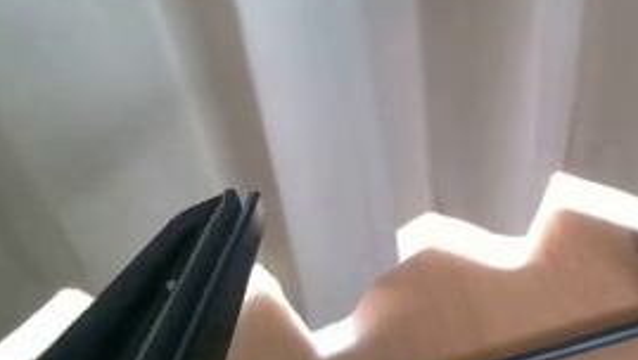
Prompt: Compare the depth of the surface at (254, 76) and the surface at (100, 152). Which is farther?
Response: surface at (100, 152)

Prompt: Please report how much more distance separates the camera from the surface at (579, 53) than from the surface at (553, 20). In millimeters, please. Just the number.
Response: 108

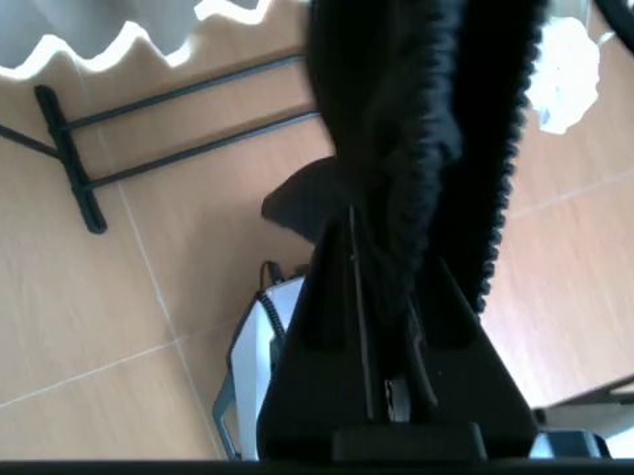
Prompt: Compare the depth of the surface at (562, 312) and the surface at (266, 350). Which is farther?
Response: surface at (562, 312)

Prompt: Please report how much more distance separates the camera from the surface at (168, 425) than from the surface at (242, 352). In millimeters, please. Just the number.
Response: 216

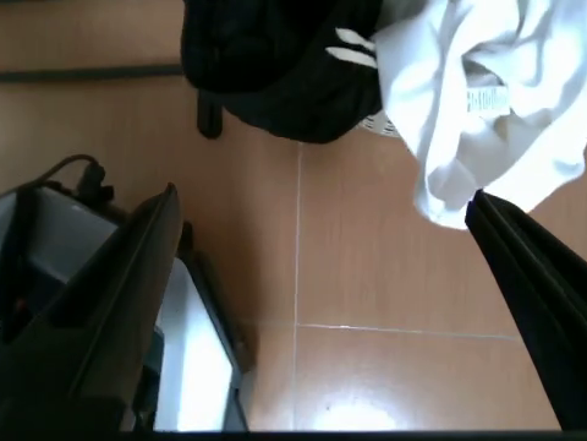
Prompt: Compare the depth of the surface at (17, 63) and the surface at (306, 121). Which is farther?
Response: surface at (17, 63)

